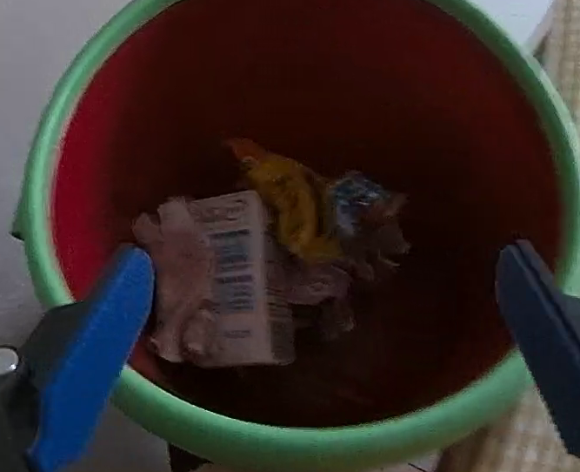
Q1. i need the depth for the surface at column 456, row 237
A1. Around 33.3 centimeters.

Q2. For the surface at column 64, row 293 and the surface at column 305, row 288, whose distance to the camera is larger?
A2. The surface at column 305, row 288.

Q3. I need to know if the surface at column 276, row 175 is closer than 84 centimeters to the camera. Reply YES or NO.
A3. YES.

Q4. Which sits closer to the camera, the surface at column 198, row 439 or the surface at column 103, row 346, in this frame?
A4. The surface at column 103, row 346.

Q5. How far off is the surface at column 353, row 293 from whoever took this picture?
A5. Around 35.2 centimeters.

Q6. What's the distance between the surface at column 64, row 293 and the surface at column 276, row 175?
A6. Around 19.6 centimeters.

